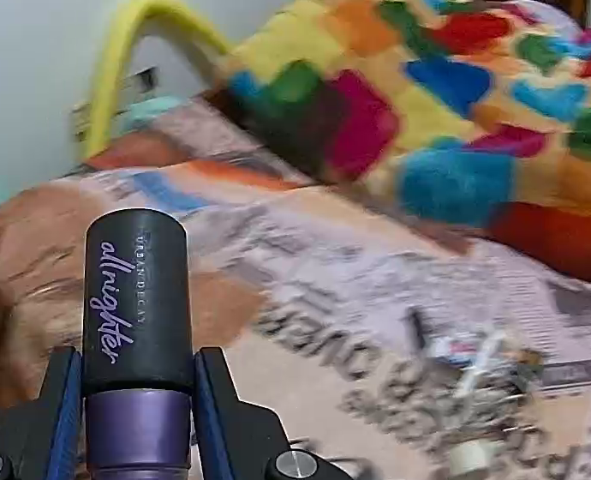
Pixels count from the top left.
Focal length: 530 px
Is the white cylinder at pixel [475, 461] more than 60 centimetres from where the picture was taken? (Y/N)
N
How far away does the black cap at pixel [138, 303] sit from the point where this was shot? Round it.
That's 11 centimetres.
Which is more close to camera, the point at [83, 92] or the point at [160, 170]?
It's the point at [160, 170].
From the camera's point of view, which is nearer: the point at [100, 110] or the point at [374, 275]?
The point at [374, 275], it seems.
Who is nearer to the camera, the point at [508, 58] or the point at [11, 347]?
the point at [11, 347]
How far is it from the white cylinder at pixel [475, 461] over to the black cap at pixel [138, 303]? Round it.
My estimate is 33 centimetres.
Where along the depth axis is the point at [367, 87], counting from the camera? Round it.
The depth is 81 centimetres.
